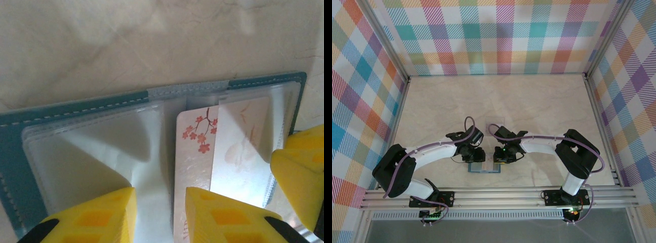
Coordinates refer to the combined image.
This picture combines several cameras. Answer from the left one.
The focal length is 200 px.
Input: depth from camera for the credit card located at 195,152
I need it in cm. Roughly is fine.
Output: 10 cm.
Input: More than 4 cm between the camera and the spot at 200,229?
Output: Yes.
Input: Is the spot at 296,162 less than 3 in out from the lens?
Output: No.
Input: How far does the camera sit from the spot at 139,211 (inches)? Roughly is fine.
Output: 4 in.
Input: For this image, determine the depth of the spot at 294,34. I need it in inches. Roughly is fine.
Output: 4 in.
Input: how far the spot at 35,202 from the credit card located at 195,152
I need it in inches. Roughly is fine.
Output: 3 in.
